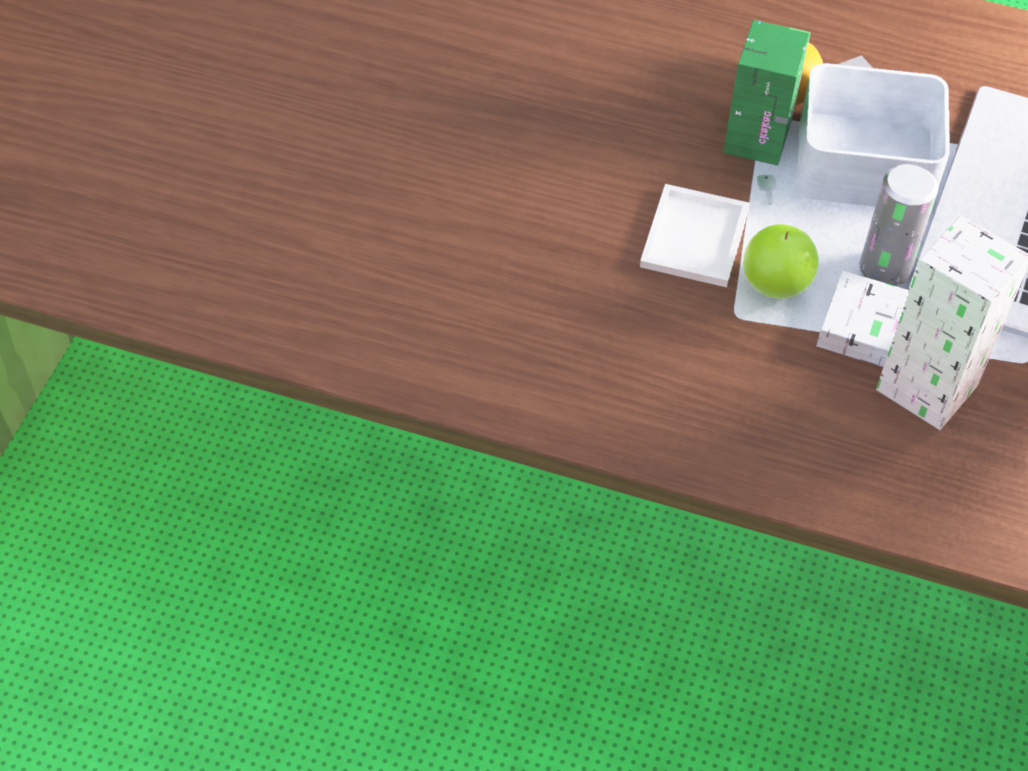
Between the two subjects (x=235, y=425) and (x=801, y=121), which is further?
(x=235, y=425)

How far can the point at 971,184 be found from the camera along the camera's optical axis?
174.8cm

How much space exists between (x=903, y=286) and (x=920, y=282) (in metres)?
0.224

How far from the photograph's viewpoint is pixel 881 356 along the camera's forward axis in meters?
1.609

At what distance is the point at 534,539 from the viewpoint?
2.299 metres

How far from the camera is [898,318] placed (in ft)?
5.319

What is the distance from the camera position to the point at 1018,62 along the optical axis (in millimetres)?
1875

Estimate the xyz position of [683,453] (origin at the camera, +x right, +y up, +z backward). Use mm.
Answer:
(162, -65, -1559)

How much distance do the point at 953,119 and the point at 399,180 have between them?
0.622m

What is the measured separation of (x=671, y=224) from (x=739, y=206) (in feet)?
0.250

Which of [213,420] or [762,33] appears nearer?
[762,33]

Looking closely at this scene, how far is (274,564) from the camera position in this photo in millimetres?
2270

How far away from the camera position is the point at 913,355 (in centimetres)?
153.2

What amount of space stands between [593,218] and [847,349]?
1.001ft

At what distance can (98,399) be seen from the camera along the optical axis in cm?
242.9

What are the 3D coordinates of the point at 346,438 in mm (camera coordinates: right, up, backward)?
(-246, -77, -2394)

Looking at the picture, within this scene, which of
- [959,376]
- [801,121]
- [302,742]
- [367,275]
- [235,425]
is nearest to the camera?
[959,376]
